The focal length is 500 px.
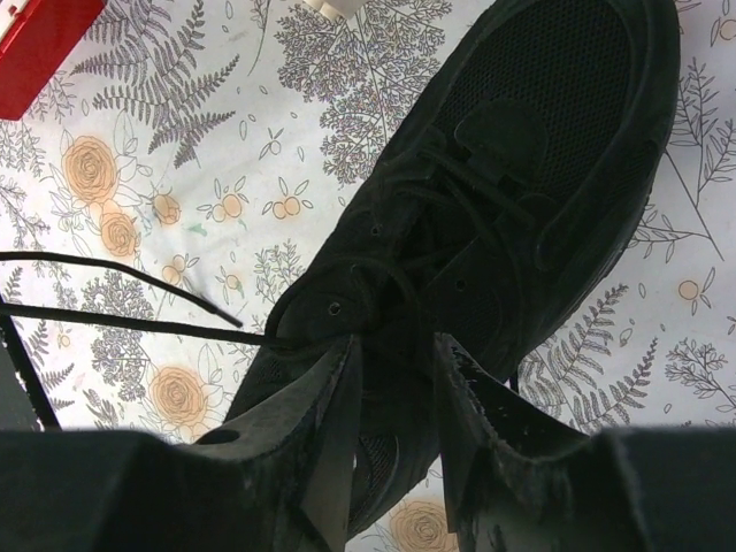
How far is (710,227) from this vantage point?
0.672 feet

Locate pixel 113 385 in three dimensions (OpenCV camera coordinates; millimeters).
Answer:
(-167, 72, 335)

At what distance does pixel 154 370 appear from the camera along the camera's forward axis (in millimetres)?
321

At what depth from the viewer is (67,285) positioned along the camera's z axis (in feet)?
1.09

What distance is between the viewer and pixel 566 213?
162mm

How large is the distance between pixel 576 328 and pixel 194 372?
0.731 ft

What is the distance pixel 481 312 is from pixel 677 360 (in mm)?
120

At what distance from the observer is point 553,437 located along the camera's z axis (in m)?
0.07

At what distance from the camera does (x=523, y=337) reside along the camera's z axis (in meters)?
0.17

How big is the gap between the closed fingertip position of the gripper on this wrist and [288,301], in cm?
4.5

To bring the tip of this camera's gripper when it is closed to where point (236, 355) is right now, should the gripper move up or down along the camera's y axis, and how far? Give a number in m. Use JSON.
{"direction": "down", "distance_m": 0.027}

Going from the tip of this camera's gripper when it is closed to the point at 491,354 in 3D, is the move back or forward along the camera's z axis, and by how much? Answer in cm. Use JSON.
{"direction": "forward", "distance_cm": 2.2}

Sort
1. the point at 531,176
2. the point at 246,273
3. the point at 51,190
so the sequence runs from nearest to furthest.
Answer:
1. the point at 531,176
2. the point at 246,273
3. the point at 51,190

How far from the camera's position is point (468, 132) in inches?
6.36

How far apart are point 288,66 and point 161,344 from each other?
18.3cm

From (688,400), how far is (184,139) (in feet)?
0.95

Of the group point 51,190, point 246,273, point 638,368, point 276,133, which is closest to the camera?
point 638,368

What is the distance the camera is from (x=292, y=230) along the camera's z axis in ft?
0.89

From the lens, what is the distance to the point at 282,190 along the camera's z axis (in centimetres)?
26.9

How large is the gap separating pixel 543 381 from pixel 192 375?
20.7 centimetres

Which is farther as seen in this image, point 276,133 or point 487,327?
point 276,133

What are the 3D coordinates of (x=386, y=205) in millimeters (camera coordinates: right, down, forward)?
(7, -24, 167)

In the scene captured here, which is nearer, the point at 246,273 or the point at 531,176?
the point at 531,176

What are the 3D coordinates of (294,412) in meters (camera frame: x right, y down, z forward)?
(-0.013, 0.024, 0.087)

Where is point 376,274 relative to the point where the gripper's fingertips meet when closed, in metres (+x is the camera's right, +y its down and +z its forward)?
(-0.006, -0.021, 0.014)

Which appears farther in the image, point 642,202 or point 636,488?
point 642,202

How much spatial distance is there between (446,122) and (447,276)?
0.172 ft
